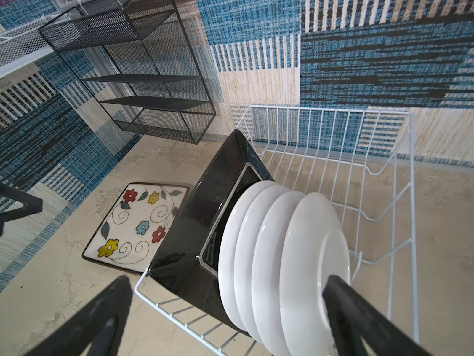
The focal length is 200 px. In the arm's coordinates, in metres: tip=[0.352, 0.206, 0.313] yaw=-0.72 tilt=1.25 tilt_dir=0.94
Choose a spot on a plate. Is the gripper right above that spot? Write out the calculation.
Plate: at (315, 257)
Going straight down, the gripper lands at: (266, 340)
Error right in the image ≈ 0.066 m
Error up in the image ≈ 0.063 m
Image right, in the arm's axes = (cos(yaw), sin(yaw)) = (cos(-0.72), sin(-0.72)) = (0.752, -0.659)
Image up, in the arm's axes = (-sin(yaw), cos(yaw)) = (0.659, 0.752)
Move = error right × image right + error up × image up = 0.066 × (0.752, -0.659) + 0.063 × (0.659, 0.752) = (0.091, 0.004) m
New position = tip + move = (0.352, 0.206) + (0.091, 0.004) = (0.443, 0.210) m
Distance to move = √(0.091² + 0.004²) = 0.091 m
Lined up (within 0.02 m)? 0.091 ≥ 0.02, so no
